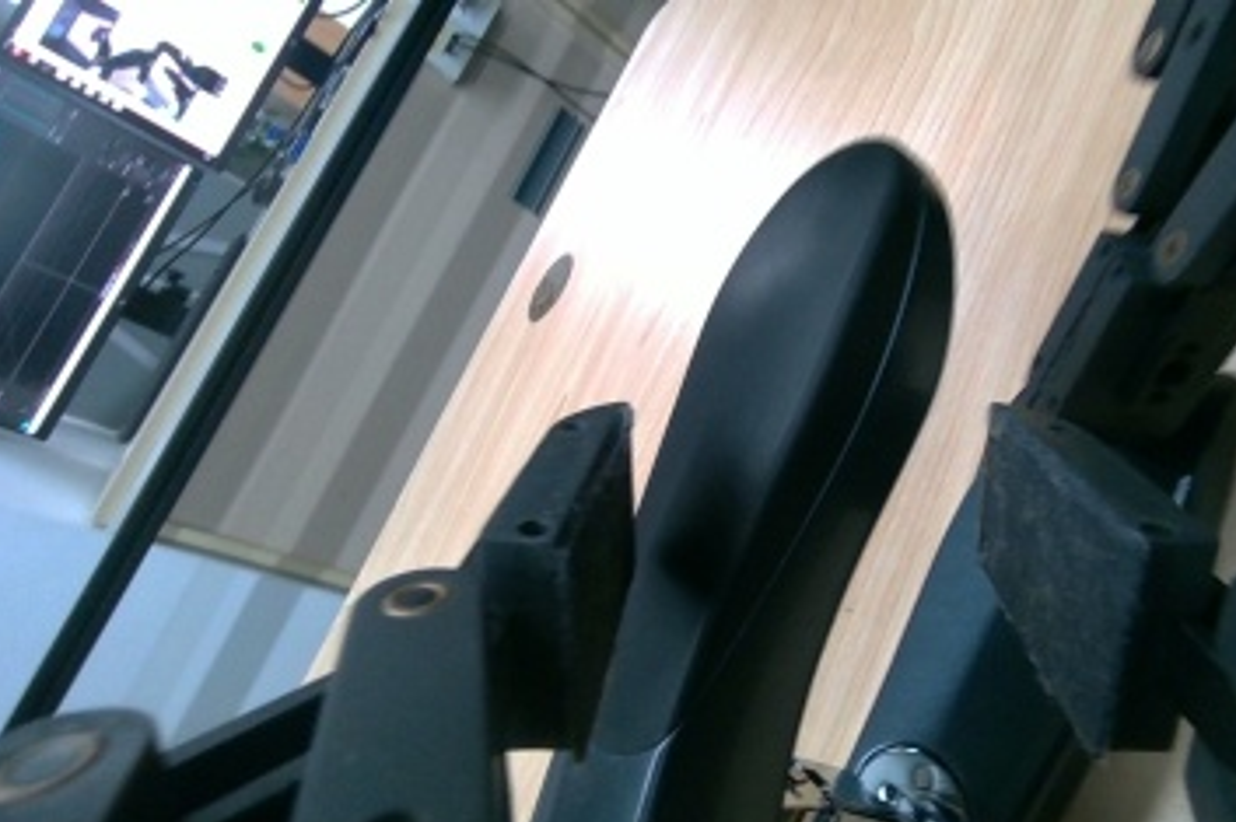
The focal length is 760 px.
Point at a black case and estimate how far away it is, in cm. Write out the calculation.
Pixel: (775, 435)
Edges: (651, 470), (862, 545)
Apparent size = sqrt((862 - 651)^2 + (545 - 470)^2) = 224 px
True size: about 3.1 cm
Distance = focal length * true size / apparent size = 760 * 3.1 / 224 = 10.5 cm
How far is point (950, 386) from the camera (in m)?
0.21
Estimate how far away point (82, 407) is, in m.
1.73
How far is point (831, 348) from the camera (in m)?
0.10
